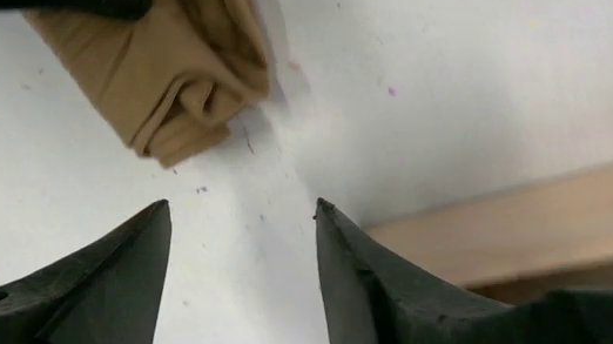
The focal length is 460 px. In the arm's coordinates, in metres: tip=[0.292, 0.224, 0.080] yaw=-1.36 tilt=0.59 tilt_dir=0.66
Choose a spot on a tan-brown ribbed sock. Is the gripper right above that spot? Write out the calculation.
Tan-brown ribbed sock: pixel (170, 74)
Spot straight below the gripper: (290, 146)
Offset right in the image ~ -0.033 m
Offset up in the image ~ 0.040 m
Image right, in the arm's axes = (cos(yaw), sin(yaw)) = (cos(-1.36), sin(-1.36)) = (0.209, -0.978)
Image up, in the arm's axes = (-sin(yaw), cos(yaw)) = (0.978, 0.209)
Move = offset right * image right + offset up * image up = -0.033 * (0.209, -0.978) + 0.040 * (0.978, 0.209) = (0.032, 0.041) m
Target = tip + move = (0.292, 0.224) + (0.032, 0.041) = (0.324, 0.265) m
Length of the move = sqrt(0.032**2 + 0.041**2) = 0.052 m
Lined up (within 0.02 m)? 0.052 >= 0.02, so no
